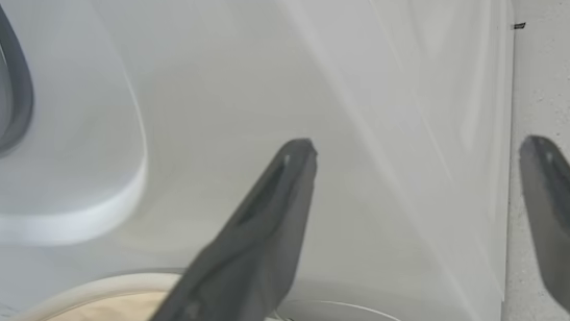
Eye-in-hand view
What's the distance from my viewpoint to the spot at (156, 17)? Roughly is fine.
19cm or so.

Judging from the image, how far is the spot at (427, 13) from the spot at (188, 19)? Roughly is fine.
It's about 15cm.

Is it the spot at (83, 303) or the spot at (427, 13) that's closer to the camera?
Going with the spot at (427, 13).

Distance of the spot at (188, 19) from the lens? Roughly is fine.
Maybe 19cm.

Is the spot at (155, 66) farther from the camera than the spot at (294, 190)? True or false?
true

